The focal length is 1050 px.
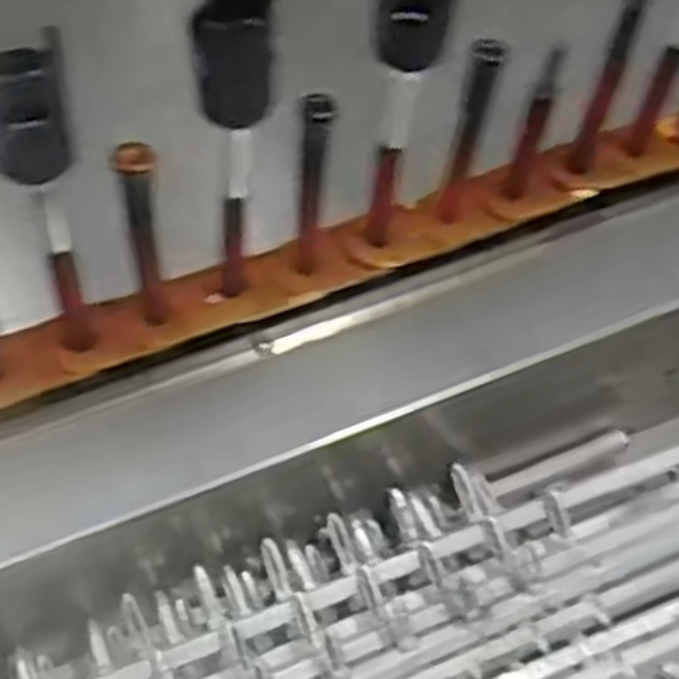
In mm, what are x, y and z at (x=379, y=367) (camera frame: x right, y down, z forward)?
(26, 18, 693)

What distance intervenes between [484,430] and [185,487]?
8.88 inches

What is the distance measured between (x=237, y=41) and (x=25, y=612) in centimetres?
37.6

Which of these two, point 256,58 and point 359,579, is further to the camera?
point 359,579

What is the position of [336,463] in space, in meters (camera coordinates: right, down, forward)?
(-0.002, 0.086, 0.726)

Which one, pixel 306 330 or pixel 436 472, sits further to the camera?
pixel 436 472

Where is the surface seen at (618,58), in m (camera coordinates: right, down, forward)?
(0.170, -0.171, 0.659)

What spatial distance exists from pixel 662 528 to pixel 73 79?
2.559 feet

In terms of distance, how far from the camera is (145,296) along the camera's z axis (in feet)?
2.08

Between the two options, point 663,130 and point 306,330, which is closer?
point 306,330

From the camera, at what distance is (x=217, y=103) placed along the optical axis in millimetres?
501

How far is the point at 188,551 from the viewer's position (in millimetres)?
694

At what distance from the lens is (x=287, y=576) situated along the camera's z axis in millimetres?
664

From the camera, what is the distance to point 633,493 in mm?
723

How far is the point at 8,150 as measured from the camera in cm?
47.4

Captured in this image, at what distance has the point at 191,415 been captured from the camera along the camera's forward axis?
675 mm

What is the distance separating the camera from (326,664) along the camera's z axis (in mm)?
633

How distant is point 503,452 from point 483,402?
0.04 meters

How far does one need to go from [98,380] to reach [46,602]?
14.3 cm

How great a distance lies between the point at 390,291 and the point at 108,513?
230 mm

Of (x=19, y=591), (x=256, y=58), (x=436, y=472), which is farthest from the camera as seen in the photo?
(x=436, y=472)

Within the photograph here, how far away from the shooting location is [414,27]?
21.41 inches

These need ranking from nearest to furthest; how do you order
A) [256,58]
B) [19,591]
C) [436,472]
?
[256,58] → [19,591] → [436,472]
